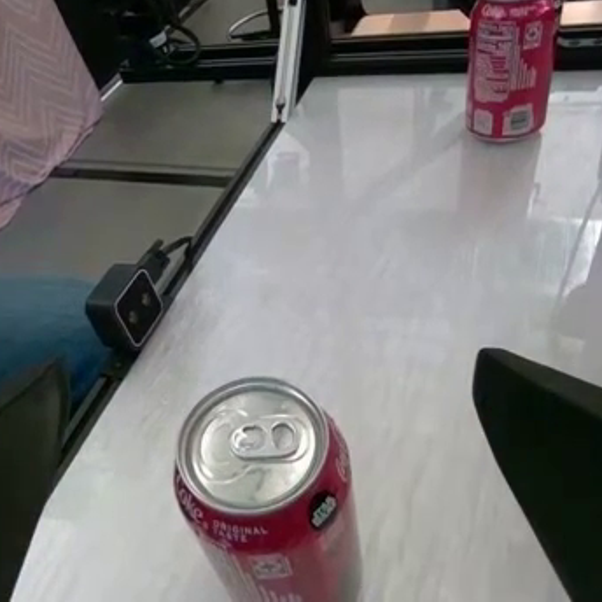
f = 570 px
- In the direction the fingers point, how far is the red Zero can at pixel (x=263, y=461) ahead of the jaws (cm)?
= 6.5
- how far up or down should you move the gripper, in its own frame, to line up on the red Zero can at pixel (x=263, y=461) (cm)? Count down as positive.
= 6.7
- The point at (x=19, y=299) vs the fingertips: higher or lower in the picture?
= Higher.
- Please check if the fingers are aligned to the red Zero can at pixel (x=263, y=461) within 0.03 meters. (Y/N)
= N.
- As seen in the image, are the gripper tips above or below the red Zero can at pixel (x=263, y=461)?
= Above.
